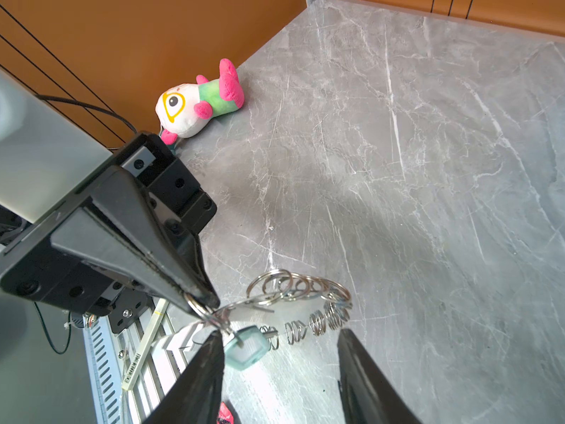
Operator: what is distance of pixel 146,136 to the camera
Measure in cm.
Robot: 14.5 cm
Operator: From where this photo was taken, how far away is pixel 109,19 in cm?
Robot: 46.1 cm
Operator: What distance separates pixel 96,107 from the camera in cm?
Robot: 49.9 cm
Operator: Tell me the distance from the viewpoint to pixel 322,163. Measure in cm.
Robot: 39.5 cm
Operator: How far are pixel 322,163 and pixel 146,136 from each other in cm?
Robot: 29.3 cm
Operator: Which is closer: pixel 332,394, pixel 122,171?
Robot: pixel 122,171
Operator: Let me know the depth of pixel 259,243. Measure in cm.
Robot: 36.5 cm
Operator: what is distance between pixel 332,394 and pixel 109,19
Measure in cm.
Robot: 69.8 cm
